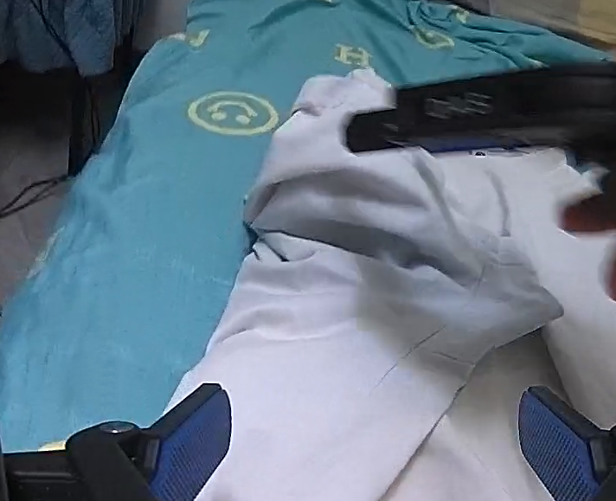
Can the camera see the pale blue-white garment right now? Reply YES or NO.
=> YES.
Depth ordering question: the surface at 322,389 in front of the teal bedsheet seen at 163,159 relative to the camera? Reply YES or NO.
=> YES.
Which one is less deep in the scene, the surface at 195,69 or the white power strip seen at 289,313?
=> This image doesn't seem to have a white power strip in it.
From where the camera stands, is the surface at 264,32 or the surface at 173,181 closer?
=> The surface at 173,181.
Tell me the distance between the camera and the surface at 303,1.
=> 29.9in.
